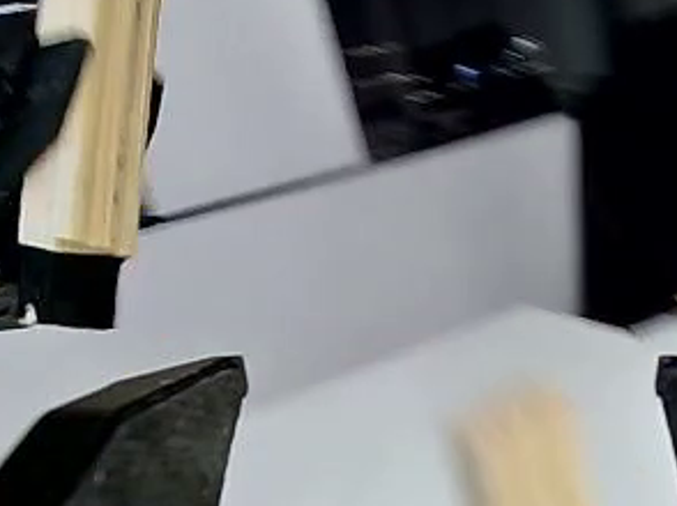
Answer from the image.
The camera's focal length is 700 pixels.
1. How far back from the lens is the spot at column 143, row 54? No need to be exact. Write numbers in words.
Twenty-four centimetres
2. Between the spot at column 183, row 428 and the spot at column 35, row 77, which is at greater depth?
The spot at column 35, row 77
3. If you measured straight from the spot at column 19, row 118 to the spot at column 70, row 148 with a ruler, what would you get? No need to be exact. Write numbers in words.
Two centimetres
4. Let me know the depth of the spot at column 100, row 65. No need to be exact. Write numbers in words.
Twenty-three centimetres
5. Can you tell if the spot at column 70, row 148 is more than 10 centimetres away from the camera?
Yep
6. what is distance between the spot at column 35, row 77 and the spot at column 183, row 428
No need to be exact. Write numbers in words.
Eighteen centimetres
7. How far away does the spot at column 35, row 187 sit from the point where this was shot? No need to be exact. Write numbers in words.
Twenty-four centimetres
